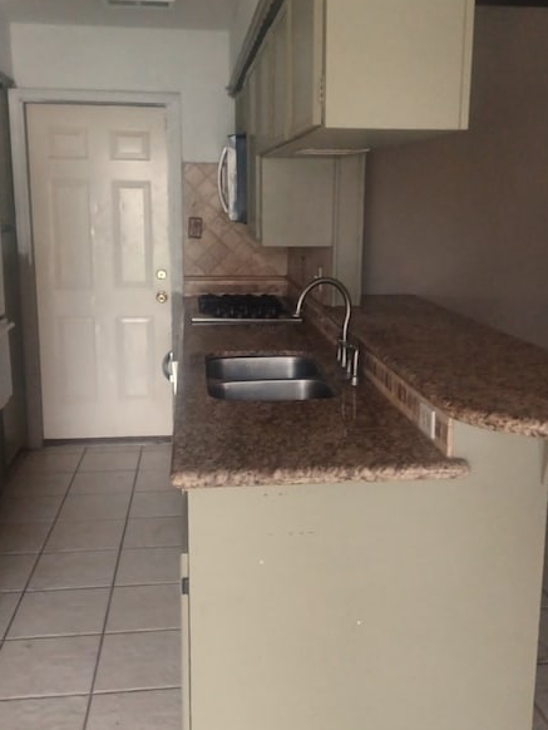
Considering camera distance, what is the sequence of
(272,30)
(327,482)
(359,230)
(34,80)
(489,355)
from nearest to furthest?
(327,482) < (489,355) < (272,30) < (359,230) < (34,80)

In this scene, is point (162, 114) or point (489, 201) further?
point (162, 114)

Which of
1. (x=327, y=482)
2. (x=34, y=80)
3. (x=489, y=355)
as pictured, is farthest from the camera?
(x=34, y=80)

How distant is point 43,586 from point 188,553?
5.12 ft

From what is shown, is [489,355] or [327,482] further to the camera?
[489,355]

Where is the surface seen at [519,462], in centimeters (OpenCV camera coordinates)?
(58, 23, 182)

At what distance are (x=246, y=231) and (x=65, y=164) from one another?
113cm

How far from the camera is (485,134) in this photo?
355 centimetres

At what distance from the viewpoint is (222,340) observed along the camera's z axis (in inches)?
129

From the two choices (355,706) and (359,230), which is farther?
(359,230)

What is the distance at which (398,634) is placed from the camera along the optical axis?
187 cm

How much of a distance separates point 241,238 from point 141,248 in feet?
1.99

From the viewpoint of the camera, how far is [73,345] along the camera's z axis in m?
4.72

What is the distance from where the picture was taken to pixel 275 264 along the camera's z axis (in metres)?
4.71

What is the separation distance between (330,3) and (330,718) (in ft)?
5.59

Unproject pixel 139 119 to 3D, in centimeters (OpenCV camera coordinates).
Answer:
(-79, -144, 454)

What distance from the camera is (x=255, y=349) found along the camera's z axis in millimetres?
3087

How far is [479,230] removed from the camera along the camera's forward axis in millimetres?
3644

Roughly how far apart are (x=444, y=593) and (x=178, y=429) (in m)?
0.78

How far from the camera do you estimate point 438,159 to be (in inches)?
141

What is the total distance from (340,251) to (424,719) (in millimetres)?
1938

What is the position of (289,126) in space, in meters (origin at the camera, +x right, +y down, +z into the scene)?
(0.05, -0.73, 2.35)

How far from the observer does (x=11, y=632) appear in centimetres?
277
